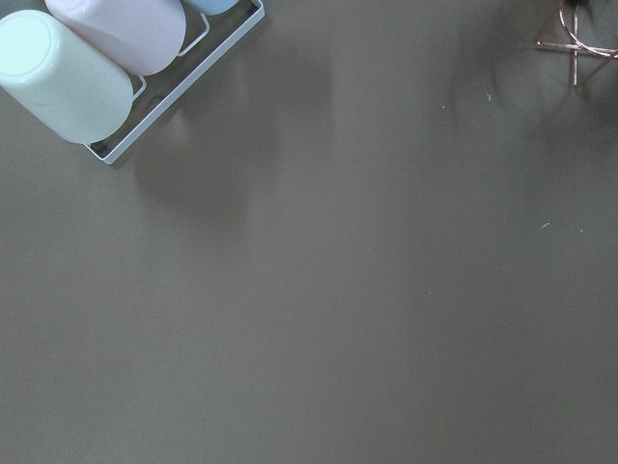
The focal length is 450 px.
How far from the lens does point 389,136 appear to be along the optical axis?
1.442 feet

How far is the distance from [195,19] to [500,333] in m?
0.43

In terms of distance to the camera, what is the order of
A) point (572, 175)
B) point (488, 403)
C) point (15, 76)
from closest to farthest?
point (15, 76) < point (488, 403) < point (572, 175)

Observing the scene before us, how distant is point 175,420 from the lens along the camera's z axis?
403mm

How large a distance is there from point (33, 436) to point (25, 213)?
0.687 ft

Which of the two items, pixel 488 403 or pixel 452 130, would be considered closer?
pixel 488 403

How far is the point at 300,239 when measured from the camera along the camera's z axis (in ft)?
1.40

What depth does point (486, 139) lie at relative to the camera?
435 mm

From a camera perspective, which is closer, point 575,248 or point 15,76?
point 15,76

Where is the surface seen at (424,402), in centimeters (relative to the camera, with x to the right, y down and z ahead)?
(10.2, 14.9, 39.8)

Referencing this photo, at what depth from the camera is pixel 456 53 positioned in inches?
17.77

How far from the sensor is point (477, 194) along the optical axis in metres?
0.43

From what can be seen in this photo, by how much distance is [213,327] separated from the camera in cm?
41.6

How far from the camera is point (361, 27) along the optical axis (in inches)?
18.11

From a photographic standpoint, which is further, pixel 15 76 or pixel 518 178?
pixel 518 178

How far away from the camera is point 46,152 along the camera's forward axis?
0.45m

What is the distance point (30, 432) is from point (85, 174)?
24.5cm

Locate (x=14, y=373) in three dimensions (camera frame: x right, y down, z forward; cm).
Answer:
(-27.5, 12.9, 41.5)

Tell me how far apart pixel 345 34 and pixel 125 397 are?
1.349ft

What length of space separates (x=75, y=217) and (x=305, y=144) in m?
0.23

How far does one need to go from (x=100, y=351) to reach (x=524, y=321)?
1.277ft

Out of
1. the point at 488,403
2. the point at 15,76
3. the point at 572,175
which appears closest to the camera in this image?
the point at 15,76

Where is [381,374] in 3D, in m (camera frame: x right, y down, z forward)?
(0.065, 0.125, 0.403)
